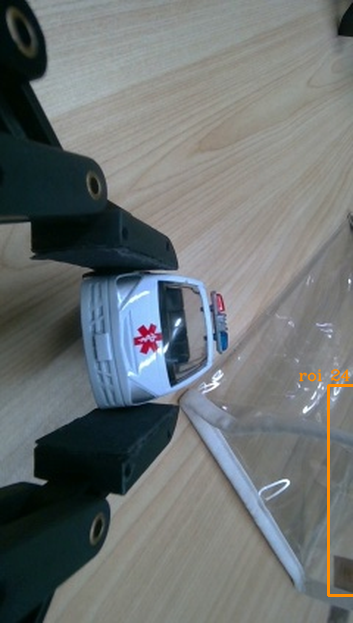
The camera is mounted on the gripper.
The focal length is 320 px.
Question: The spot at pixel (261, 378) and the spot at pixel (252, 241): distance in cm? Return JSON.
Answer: {"answer_cm": 8.9}

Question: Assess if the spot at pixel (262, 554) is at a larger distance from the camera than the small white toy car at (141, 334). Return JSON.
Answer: {"answer": true}

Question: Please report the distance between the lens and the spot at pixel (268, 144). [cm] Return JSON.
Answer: {"answer_cm": 21.5}

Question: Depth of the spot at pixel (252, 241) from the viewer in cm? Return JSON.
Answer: {"answer_cm": 20.5}

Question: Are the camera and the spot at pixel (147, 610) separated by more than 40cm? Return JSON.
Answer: {"answer": false}

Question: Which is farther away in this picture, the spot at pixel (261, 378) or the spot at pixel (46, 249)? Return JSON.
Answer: {"answer": "spot at pixel (261, 378)"}

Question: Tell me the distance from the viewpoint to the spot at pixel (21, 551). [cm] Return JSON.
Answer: {"answer_cm": 4.7}

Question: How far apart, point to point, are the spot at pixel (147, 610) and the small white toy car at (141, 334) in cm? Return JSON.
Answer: {"answer_cm": 15.9}

